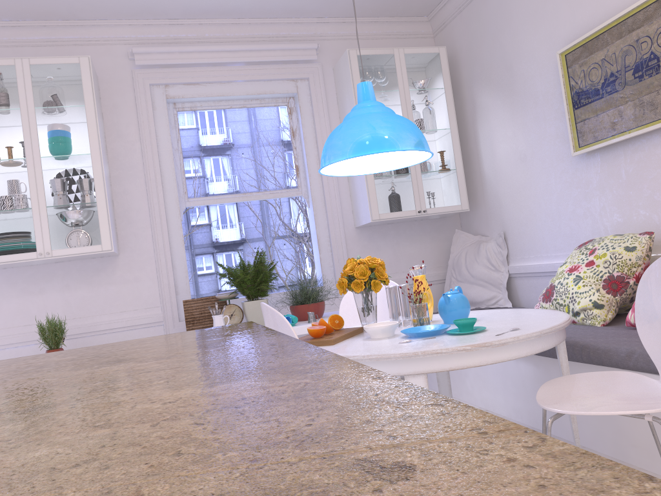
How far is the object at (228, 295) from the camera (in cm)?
390.8
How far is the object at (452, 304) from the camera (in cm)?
249.9
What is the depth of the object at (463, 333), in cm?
214.3
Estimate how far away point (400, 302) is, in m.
2.586
